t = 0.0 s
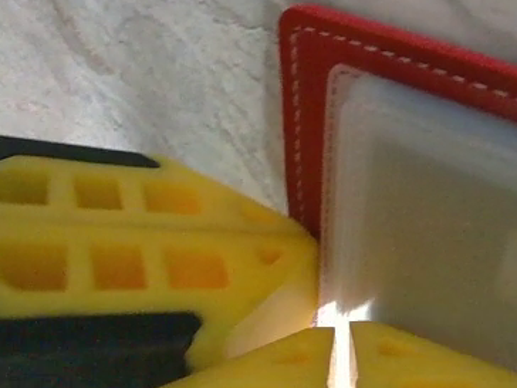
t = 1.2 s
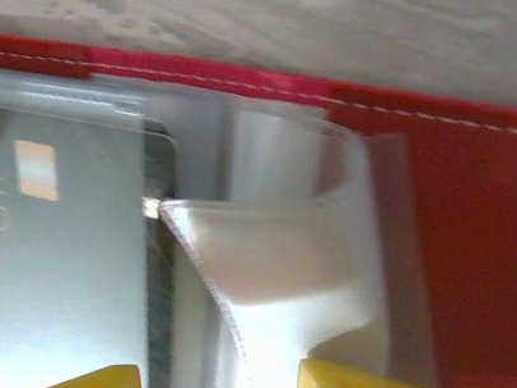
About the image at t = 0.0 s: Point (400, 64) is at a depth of 7.5 cm.
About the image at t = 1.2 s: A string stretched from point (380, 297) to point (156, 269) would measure 4.0 cm.
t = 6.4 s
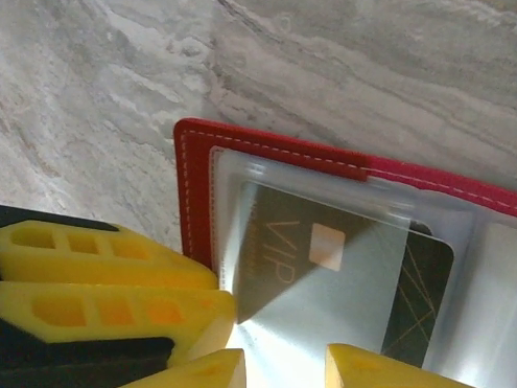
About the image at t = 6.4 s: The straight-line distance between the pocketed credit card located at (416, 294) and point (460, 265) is 1.2 cm.
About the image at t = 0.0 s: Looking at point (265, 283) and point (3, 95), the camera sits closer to point (265, 283).
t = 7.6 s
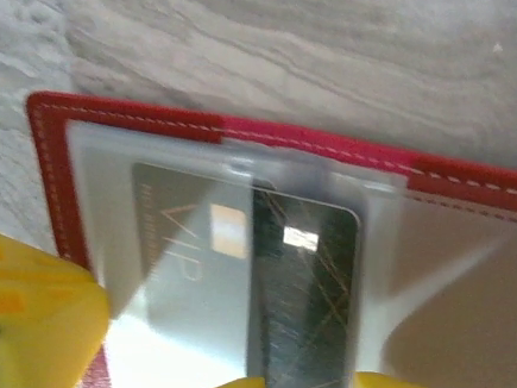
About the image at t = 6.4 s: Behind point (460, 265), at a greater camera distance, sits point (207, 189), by 3.6 cm.
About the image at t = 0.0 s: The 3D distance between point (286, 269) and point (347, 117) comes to 3.0 cm.
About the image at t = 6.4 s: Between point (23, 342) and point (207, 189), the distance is 6.2 cm.
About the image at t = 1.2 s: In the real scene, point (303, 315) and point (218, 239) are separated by 2.0 cm, point to point.
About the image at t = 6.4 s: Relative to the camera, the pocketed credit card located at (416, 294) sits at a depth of 9.3 cm.
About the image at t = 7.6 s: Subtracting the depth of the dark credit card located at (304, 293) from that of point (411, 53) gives -2.0 cm.
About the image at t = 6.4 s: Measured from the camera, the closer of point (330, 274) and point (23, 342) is point (23, 342).
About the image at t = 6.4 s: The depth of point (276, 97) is 10.8 cm.
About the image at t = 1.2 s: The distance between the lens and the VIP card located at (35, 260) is 9.8 cm.
